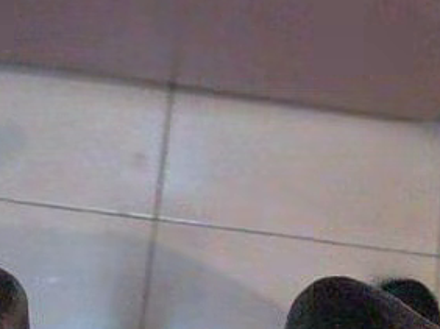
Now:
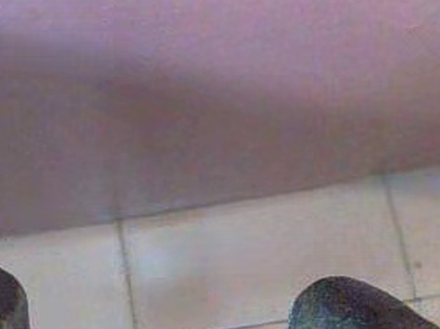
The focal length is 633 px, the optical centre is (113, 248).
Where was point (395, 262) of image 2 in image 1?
[431, 214]
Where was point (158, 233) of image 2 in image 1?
[207, 116]
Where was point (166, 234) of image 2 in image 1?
[215, 120]
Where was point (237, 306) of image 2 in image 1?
[264, 210]
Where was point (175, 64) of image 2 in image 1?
out of view
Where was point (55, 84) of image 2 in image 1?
out of view
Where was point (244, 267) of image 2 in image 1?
[282, 174]
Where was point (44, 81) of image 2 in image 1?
out of view
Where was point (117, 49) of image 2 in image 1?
out of view
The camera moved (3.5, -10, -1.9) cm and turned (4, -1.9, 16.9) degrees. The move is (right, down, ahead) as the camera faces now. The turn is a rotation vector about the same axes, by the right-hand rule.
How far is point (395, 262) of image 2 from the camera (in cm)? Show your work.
Same point in image 1: (431, 214)
Lens distortion: small
With the camera's turn undone = (431, 214) rotated by (-4, 1.9, -16.9) degrees = (438, 162)
Shift in y = 162 − 262 = -100 px
Pixels from centre = 162 − 248 = -86 px
Depth = (focal length × move down − pixels from centre × move ahead) / shift = (633 × (-10) − (-86) × (-1.9)) / (-100) = (-6330 − 163.4) / (-100) = -6493.4 / (-100) = 64.9 cm
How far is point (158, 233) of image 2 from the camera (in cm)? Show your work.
Same point in image 1: (207, 116)
Lens distortion: small
With the camera's turn undone = (207, 116) rotated by (-4, 1.9, -16.9) degrees = (191, 136)
Shift in y = 136 − 233 = -97 px
Pixels from centre = 136 − 248 = -112 px
Depth = (focal length × move down − pixels from centre × move ahead) / shift = (633 × (-10) − (-112) × (-1.9)) / (-97) = (-6330 − 212.8) / (-97) = -6542.8 / (-97) = 67.5 cm
